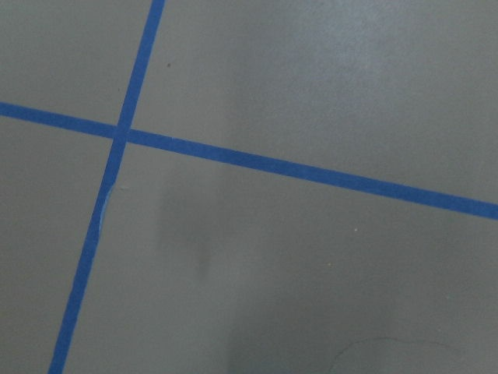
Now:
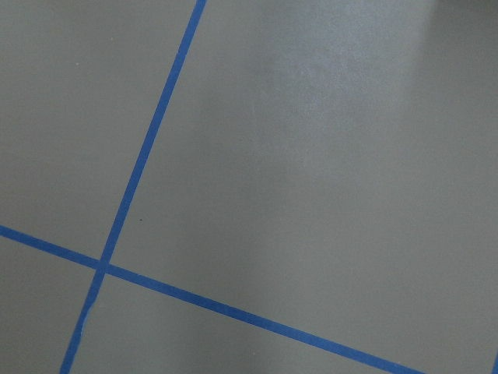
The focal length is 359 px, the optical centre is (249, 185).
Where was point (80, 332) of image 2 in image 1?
[98, 228]
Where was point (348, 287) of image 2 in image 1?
[480, 120]
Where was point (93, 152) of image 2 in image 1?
out of view
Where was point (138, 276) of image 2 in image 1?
[173, 141]
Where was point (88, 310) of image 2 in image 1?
[106, 197]
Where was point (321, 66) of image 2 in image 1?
out of view
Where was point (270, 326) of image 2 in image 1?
[371, 189]
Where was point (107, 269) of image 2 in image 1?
[129, 138]
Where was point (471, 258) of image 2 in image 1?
out of view
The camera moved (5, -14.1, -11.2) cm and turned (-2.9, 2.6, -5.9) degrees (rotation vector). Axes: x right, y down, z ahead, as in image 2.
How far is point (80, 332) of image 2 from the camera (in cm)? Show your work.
Same point in image 1: (98, 228)
Lens distortion: small
Without the rotation = (98, 228) rotated by (2.9, -2.6, 5.9) degrees = (76, 194)
Parallax in y = 194 - 332 = -138 px
Pixels from centre = 194 - 185 = 9 px
Depth = (focal length * move down - pixels from centre * move ahead) / parallax = (359 * (-14.1) - 9 * (-11.2)) / (-138) = (-5061.9 - (-100.8)) / (-138) = -4961.1 / (-138) = 36.0 cm
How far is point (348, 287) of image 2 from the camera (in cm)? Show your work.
Same point in image 1: (480, 120)
Lens distortion: small
Without the rotation = (480, 120) rotated by (2.9, -2.6, 5.9) degrees = (466, 126)
Parallax in y = 126 - 287 = -161 px
Pixels from centre = 126 - 185 = -59 px
Depth = (focal length * move down - pixels from centre * move ahead) / parallax = (359 * (-14.1) - (-59) * (-11.2)) / (-161) = (-5061.9 - 660.8) / (-161) = -5722.7 / (-161) = 35.5 cm
